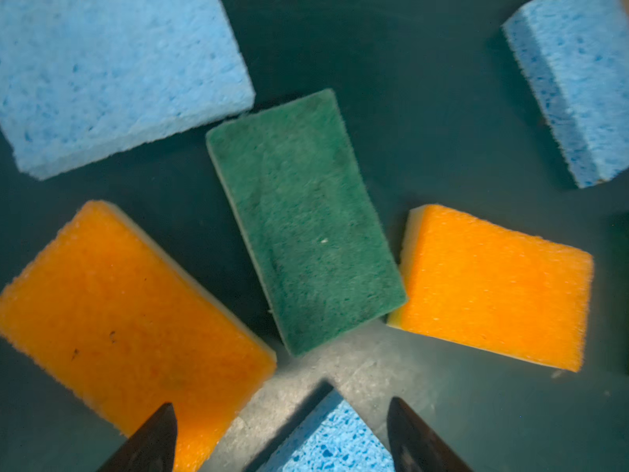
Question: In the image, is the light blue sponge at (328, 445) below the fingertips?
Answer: Yes

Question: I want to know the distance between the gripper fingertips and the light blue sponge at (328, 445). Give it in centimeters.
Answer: About 6.7 cm

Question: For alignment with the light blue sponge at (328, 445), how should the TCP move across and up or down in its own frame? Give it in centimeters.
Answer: 2.5 cm right, 6.0 cm down

